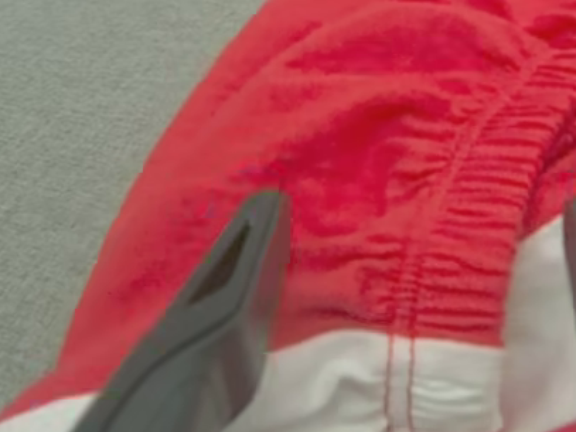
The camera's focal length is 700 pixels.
What's the camera's distance to the spot at (180,360)?
Approximately 0.081 m.
how about the spot at (388,254), is it farther than 0.2 m from the camera
Answer yes or no.
No.
What distance separates the garment seen at (450,41) from the camera?
Approximately 0.145 m.
